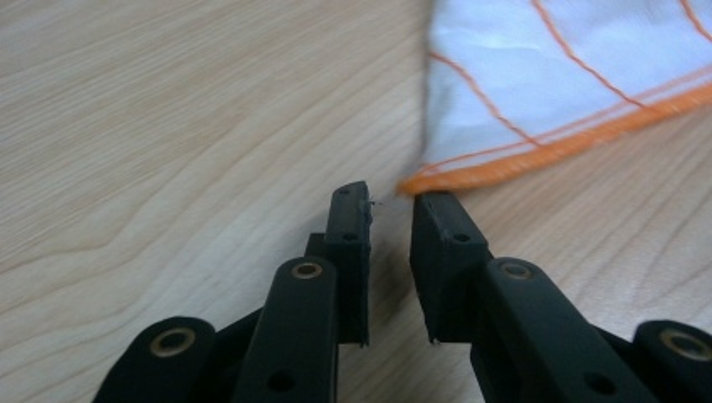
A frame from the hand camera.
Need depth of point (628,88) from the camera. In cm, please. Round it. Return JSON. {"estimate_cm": 14}
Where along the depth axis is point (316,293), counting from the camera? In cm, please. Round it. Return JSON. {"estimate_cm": 7}
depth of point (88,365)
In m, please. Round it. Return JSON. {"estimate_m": 0.11}
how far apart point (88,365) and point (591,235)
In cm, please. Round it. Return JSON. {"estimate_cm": 16}
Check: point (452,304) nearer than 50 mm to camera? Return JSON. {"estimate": false}
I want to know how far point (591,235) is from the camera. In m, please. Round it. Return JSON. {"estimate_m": 0.12}
